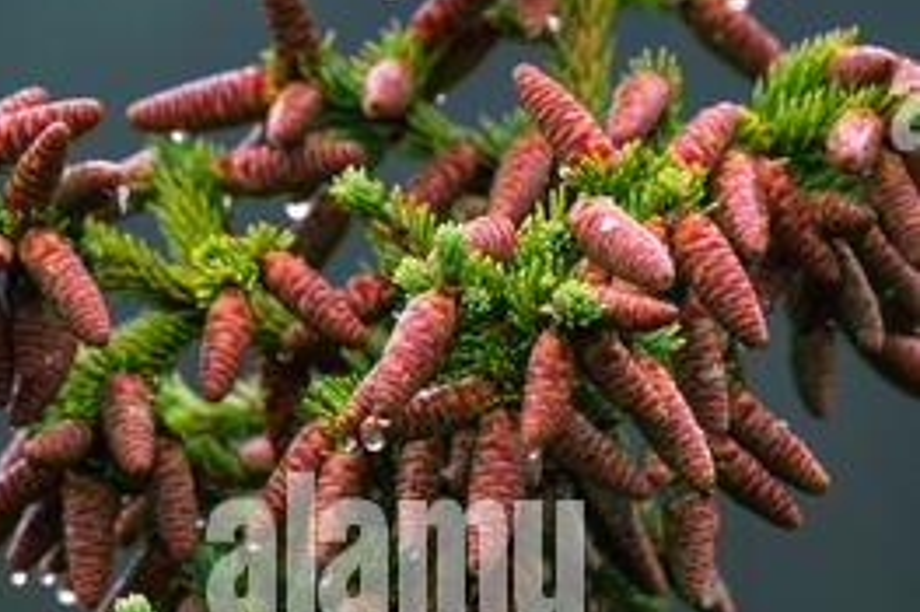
sensor-to-red-brown seed cone @ (494, 491) distance - 1.2 m.
the spot at (820, 337) depth estimate - 1.3 m.
3D distance between the red-brown seed cone @ (494, 491) and the spot at (746, 473) - 0.1 m.
the spot at (788, 466) depth - 1.2 m.
measured depth of the spot at (491, 396) - 1.2 m.
distance from the spot at (820, 337) to the spot at (788, 466) - 0.1 m.
the spot at (746, 473) distance from lens - 1.3 m.
